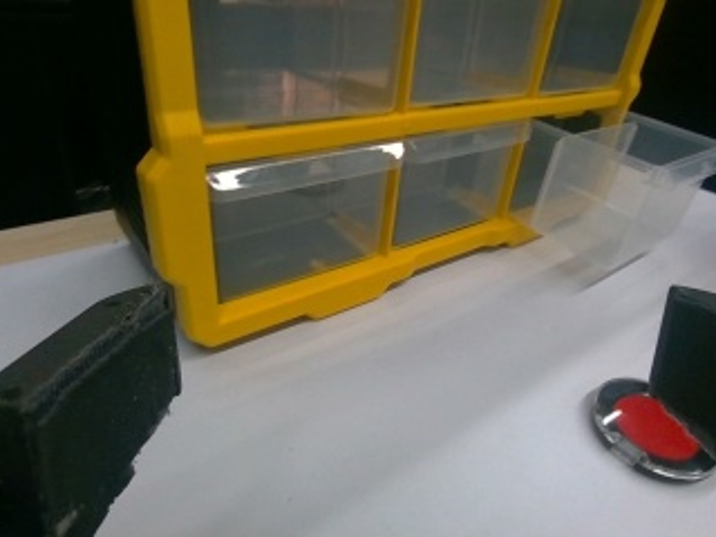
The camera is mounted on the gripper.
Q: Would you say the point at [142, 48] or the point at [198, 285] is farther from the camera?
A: point at [198, 285]
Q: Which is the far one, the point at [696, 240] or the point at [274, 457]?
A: point at [696, 240]
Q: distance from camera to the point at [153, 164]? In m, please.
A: 0.206
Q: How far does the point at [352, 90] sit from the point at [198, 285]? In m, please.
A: 0.128
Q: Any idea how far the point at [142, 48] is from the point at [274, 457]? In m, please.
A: 0.183
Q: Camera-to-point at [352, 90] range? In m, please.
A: 0.256
